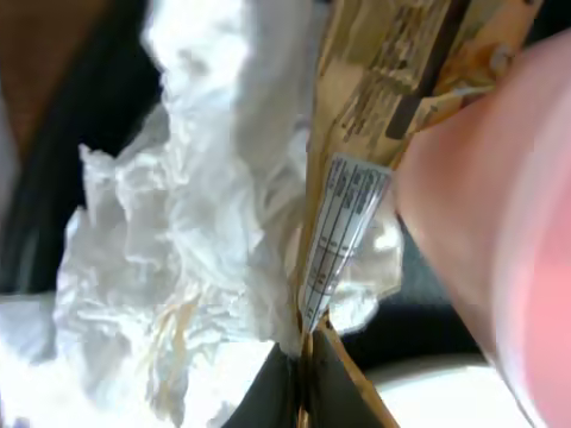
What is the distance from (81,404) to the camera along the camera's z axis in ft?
0.427

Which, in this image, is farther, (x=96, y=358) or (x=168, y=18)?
(x=96, y=358)

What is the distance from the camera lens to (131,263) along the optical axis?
4.71 inches

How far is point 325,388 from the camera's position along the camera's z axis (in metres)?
0.065

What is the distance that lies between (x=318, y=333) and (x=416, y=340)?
73 mm

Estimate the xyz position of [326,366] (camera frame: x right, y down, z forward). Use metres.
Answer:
(0.008, 0.029, 0.072)

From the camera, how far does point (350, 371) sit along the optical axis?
0.072 meters

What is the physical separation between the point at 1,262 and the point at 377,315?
0.127 m

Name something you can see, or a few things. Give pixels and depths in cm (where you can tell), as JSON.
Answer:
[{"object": "brown printed wrapper", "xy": [365, 119]}, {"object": "pink cup", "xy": [569, 214]}, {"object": "crumpled white napkin", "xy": [163, 238], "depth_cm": 11.9}]

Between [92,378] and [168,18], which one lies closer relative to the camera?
[168,18]

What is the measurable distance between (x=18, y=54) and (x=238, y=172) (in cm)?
7.3

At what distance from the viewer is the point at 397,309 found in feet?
0.459

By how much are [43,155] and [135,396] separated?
8.2cm

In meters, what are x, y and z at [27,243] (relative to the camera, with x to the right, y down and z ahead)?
(-0.082, 0.009, 0.128)

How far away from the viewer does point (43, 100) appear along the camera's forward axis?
120 millimetres

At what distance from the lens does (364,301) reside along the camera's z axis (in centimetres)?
12.6

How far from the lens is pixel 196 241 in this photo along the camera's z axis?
4.68 inches
